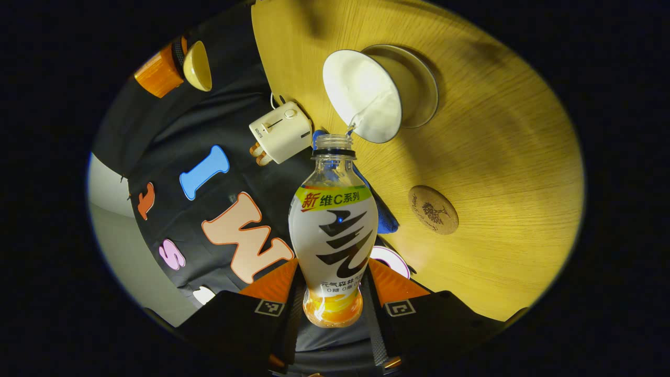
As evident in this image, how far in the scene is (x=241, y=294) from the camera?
6.9 centimetres

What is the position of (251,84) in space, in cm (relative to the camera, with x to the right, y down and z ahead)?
(-37.1, -54.5, 53.4)

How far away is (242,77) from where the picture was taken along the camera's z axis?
1.651 feet

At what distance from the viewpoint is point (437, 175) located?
0.14 metres

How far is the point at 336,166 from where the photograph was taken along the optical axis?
0.307 feet

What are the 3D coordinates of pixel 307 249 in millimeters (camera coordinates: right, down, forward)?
(-15, 36, 85)

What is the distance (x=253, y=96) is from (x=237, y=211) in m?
0.57

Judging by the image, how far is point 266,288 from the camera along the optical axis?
8.0 centimetres

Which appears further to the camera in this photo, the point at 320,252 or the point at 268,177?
the point at 268,177

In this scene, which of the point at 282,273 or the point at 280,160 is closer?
the point at 282,273

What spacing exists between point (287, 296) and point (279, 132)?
1.190ft

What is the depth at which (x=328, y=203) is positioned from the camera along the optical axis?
0.08 meters

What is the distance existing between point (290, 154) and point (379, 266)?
44.6 centimetres

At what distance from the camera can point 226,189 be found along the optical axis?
59.7 cm

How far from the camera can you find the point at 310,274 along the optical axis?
3.65 inches

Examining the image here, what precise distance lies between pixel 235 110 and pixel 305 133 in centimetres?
47.3

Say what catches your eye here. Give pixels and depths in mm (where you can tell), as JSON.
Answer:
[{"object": "blue folded cloth", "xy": [385, 218]}, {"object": "cream teacup", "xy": [369, 97]}, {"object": "small white toaster", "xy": [279, 132], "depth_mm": 346}, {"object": "round brown cork coaster", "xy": [433, 209]}, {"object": "round yellow wood table", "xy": [497, 157]}]
